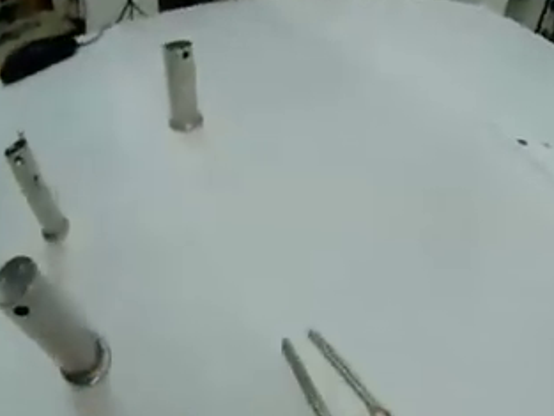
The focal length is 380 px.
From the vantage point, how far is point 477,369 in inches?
5.58

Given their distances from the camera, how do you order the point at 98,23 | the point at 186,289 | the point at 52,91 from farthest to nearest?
the point at 98,23 → the point at 52,91 → the point at 186,289

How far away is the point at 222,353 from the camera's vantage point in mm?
149

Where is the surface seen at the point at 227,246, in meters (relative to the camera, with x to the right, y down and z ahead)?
(-0.025, 0.019, 0.189)

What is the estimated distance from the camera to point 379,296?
17.0cm

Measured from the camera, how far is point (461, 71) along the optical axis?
0.38m

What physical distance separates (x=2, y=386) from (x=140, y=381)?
0.249ft

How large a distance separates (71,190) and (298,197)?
0.484ft

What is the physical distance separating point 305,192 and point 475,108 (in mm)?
217

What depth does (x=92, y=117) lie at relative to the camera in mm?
286

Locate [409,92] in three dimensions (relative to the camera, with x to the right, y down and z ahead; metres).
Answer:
(0.121, -0.110, 0.324)

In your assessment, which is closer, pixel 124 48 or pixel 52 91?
pixel 52 91

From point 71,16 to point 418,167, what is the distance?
150.00 inches

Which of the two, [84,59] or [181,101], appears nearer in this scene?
[181,101]

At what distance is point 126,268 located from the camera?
0.587 feet

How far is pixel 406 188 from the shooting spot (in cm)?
22.6

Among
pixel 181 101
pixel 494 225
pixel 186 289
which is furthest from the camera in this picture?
pixel 181 101

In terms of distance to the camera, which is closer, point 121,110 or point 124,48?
point 121,110

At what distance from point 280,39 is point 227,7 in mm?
178

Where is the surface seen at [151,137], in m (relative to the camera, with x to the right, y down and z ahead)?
(-0.091, -0.053, 0.261)

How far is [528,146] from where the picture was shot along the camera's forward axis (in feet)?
0.92

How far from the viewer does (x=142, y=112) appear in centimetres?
28.8

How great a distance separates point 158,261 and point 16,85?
1.192 ft
